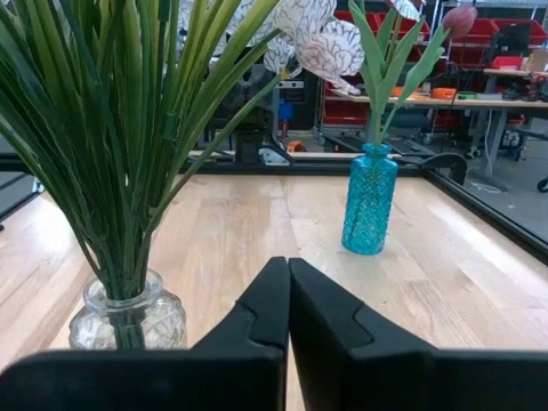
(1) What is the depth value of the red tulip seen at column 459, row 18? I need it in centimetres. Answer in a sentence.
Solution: The camera sees the red tulip seen at column 459, row 18 at a depth of 42.3 centimetres.
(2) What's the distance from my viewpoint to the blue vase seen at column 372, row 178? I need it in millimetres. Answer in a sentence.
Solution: Measured from the camera, the blue vase seen at column 372, row 178 is 432 millimetres away.
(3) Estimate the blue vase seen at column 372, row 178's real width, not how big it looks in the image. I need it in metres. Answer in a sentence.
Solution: The span of the blue vase seen at column 372, row 178 from edge to edge is 0.051 metres.
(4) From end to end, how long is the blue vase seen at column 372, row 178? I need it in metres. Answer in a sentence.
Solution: In the real world, the longest dimension of the blue vase seen at column 372, row 178 is about 0.133 metres.
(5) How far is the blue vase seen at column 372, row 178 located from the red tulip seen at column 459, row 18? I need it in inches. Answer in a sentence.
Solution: The Euclidean distance from the blue vase seen at column 372, row 178 to the red tulip seen at column 459, row 18 measures 8.2 inches.
